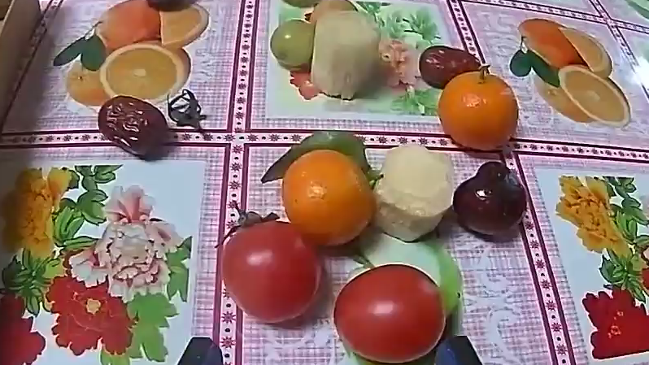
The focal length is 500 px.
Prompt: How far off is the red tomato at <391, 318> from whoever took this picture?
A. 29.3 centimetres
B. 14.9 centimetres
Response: B. 14.9 centimetres

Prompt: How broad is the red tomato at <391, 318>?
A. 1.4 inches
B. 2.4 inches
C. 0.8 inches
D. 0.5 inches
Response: A. 1.4 inches

